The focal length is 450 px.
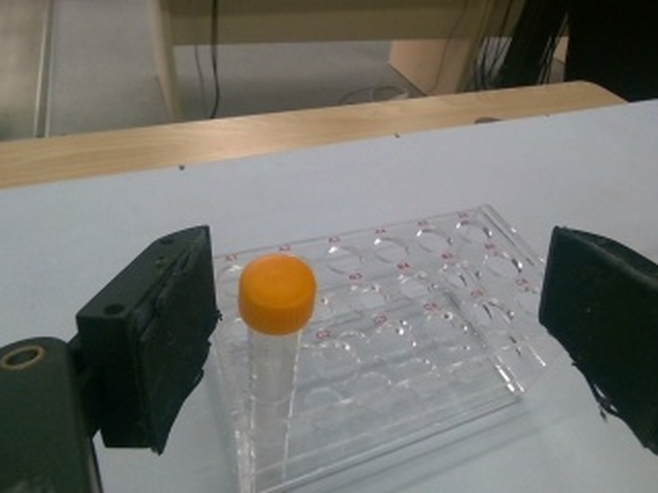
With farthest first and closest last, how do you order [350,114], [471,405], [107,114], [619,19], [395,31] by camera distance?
[107,114] → [395,31] → [619,19] → [350,114] → [471,405]

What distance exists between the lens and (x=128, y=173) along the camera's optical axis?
342 millimetres

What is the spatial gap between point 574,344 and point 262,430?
10.0cm

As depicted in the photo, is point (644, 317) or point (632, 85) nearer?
point (644, 317)

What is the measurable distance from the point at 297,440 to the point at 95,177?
0.253 metres

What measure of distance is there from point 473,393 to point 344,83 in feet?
6.808

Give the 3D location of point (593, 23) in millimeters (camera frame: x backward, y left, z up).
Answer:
(-1298, -779, 658)

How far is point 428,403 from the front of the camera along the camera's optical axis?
216 millimetres

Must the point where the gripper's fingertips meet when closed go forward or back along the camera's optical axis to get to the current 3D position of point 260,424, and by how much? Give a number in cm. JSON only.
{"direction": "forward", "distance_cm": 3.3}

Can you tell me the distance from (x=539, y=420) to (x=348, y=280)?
0.436 ft

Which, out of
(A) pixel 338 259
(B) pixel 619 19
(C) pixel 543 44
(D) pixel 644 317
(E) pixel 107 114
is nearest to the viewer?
(D) pixel 644 317

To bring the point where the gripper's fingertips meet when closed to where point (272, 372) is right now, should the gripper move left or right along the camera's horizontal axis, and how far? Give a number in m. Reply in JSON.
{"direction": "left", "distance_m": 0.028}

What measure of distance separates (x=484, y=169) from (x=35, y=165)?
38.5cm

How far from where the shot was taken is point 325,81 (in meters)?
2.126

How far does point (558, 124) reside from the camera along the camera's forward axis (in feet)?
1.589

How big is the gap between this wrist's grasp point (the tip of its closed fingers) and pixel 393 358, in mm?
69

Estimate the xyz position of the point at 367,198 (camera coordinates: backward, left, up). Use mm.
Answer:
(-352, -30, 38)

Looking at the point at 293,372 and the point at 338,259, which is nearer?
the point at 293,372

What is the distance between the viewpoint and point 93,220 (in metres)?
0.301

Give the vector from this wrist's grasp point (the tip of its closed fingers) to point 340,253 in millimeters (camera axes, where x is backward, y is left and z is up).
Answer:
(-93, 6, -1)

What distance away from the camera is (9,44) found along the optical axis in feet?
6.912

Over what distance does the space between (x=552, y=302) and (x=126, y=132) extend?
0.418m

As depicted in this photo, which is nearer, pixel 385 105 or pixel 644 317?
pixel 644 317

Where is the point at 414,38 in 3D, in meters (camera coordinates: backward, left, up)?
(-1.664, -0.320, 0.782)

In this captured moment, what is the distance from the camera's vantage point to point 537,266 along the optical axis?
0.210 m

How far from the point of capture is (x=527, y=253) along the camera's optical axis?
0.706ft

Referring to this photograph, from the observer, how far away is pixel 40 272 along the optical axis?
10.44 inches
